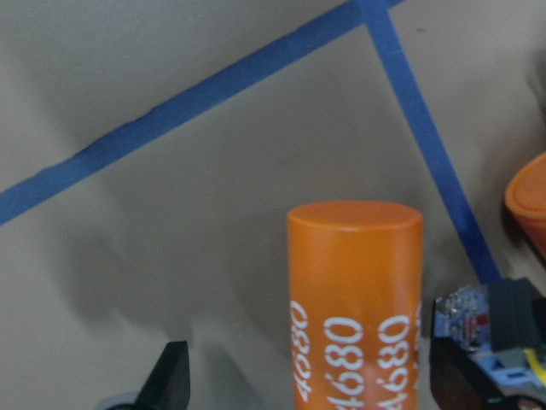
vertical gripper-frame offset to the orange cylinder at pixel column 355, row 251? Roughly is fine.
5 cm up
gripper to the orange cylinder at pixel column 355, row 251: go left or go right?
right
